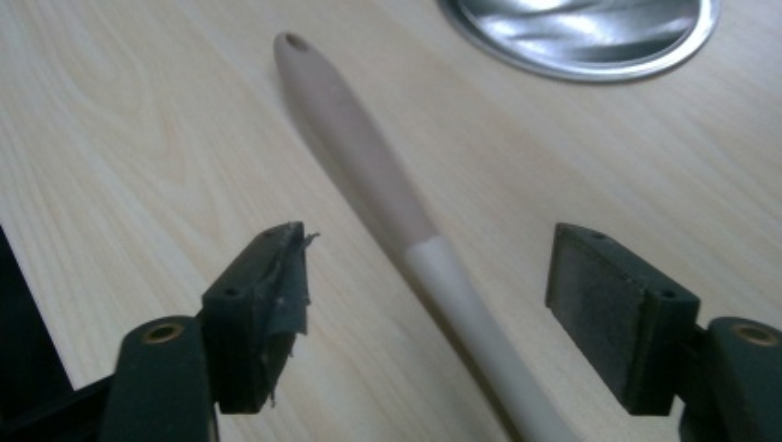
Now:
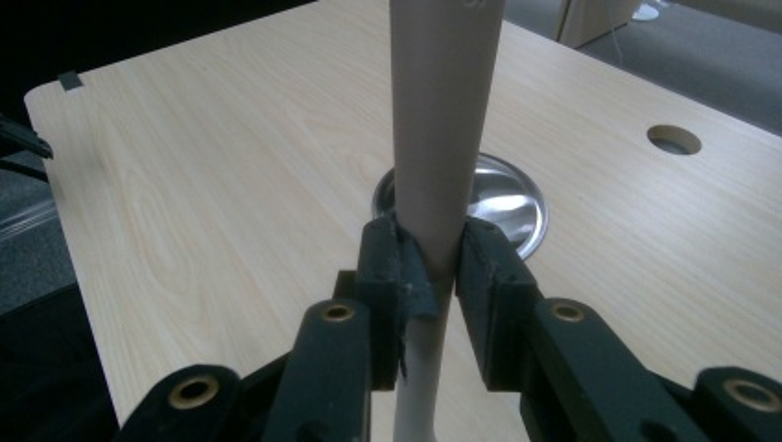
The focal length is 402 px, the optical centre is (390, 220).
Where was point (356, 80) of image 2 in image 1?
out of view
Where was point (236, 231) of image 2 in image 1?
[213, 23]
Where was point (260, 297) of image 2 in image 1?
[266, 121]
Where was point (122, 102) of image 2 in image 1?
out of view
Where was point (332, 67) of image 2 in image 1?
out of view
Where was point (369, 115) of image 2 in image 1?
out of view
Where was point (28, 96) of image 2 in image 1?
out of view
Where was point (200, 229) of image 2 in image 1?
[150, 21]
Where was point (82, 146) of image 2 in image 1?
out of view
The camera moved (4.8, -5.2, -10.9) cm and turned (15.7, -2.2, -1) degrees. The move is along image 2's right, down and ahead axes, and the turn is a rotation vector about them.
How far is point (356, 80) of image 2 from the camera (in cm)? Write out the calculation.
In image 1: out of view, so can't triangulate
Depth by eye ≈ 48.7 cm
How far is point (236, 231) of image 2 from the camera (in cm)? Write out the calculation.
In image 1: (213, 23)
Lens distortion: small
With the camera's turn undone = (213, 23) rotated by (-15.7, 2.2, 1) degrees = (248, 145)
Disparity in y = 145 - 231 = -86 px
Pixels from centre = 145 - 220 = -75 px
Depth = (focal length · move down - pixels from centre · move ahead) / disparity = (402 · (-5.2) - (-75) · (-10.9)) / (-86) = (-2090.4 - 817.5) / (-86) = -2907.9 / (-86) = 33.8 cm
